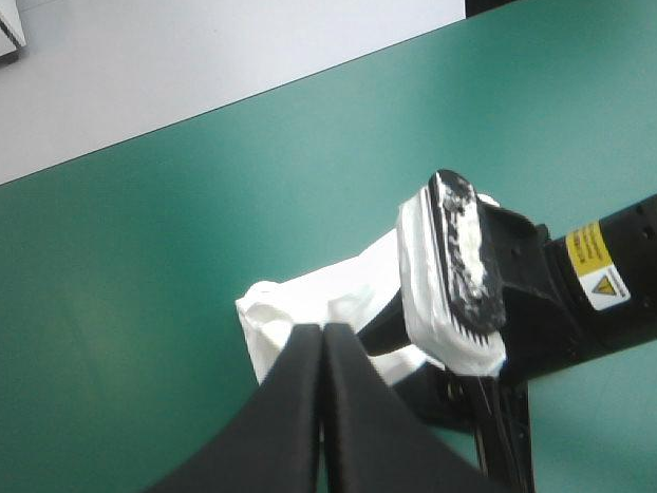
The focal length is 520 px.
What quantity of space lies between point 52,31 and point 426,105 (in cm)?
186.2

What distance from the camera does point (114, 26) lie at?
1885 mm

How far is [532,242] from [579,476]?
25.4 cm

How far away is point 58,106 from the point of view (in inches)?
68.88

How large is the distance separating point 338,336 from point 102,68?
1975 mm

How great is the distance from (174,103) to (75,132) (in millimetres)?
334

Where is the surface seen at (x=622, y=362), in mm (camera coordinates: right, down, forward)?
(242, 95, 442)

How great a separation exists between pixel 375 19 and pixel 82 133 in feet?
3.42

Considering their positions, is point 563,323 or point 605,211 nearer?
point 563,323

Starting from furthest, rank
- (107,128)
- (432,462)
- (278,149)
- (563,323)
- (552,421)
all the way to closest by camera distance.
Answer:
(107,128) > (278,149) > (552,421) > (563,323) > (432,462)

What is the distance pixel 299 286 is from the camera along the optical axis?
499 millimetres

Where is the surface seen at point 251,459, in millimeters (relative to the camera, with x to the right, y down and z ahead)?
(-10, 27, 68)

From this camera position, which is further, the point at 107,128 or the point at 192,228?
the point at 107,128

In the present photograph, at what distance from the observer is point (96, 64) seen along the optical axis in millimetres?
1813

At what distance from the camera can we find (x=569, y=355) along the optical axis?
24.8 centimetres

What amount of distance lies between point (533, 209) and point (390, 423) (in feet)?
1.56

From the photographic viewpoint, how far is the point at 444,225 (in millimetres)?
207

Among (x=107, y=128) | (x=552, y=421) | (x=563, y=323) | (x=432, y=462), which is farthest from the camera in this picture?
(x=107, y=128)

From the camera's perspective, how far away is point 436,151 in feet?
1.82

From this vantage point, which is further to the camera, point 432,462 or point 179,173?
point 179,173

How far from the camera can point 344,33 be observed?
174.2 cm

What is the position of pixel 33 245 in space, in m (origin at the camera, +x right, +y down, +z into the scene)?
(-0.315, -0.001, 0.558)

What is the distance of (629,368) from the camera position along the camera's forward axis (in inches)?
17.31
